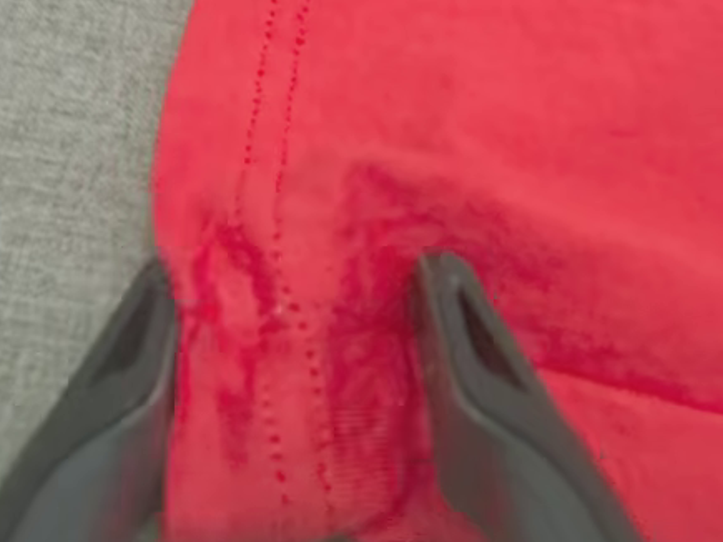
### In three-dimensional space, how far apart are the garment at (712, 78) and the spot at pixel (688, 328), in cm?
5.6 cm.

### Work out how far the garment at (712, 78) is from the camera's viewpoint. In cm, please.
15.0 cm.

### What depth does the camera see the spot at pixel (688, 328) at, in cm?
11.8 cm.

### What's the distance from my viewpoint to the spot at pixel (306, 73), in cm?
12.5 cm.

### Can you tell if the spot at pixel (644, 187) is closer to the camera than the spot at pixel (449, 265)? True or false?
False.

